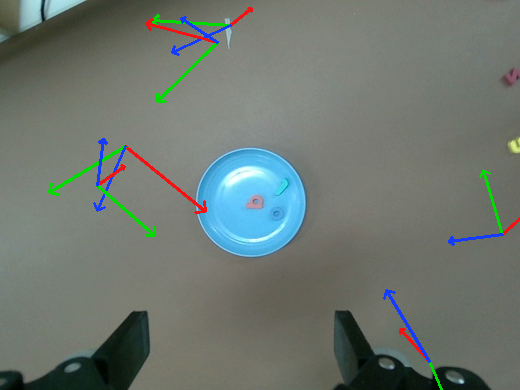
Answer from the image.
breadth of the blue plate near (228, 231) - 198mm
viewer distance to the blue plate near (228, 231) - 587mm
